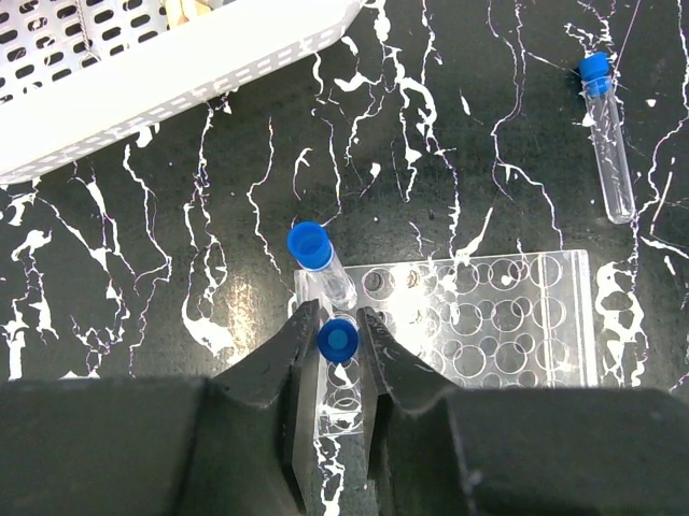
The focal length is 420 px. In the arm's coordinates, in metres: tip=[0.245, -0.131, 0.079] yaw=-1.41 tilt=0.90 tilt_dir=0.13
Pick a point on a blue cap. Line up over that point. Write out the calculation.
Blue cap: at (309, 246)
Spot straight below the gripper: (340, 316)
Error right in the image ~ -0.010 m
Error up in the image ~ 0.023 m
Image right, in the arm's axes = (cos(yaw), sin(yaw)) = (cos(-1.41), sin(-1.41)) = (0.160, -0.987)
Image up, in the arm's axes = (-sin(yaw), cos(yaw)) = (0.987, 0.160)
Move = error right * image right + error up * image up = -0.010 * (0.160, -0.987) + 0.023 * (0.987, 0.160) = (0.021, 0.014) m
Target = tip + move = (0.245, -0.131) + (0.021, 0.014) = (0.266, -0.117) m
Length of the move = sqrt(0.021**2 + 0.014**2) = 0.025 m
Lined up before the move (within 0.02 m)? 0.025 >= 0.02, so no
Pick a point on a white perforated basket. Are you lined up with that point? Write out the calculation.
White perforated basket: at (72, 99)
Spot straight below the gripper: (340, 316)
Error right in the image ~ -0.074 m
Error up in the image ~ 0.061 m
Image right, in the arm's axes = (cos(yaw), sin(yaw)) = (cos(-1.41), sin(-1.41)) = (0.160, -0.987)
Image up, in the arm's axes = (-sin(yaw), cos(yaw)) = (0.987, 0.160)
Move = error right * image right + error up * image up = -0.074 * (0.160, -0.987) + 0.061 * (0.987, 0.160) = (0.048, 0.083) m
Target = tip + move = (0.245, -0.131) + (0.048, 0.083) = (0.293, -0.048) m
Length of the move = sqrt(0.048**2 + 0.083**2) = 0.096 m
Lined up (within 0.02 m)? 0.096 >= 0.02, so no
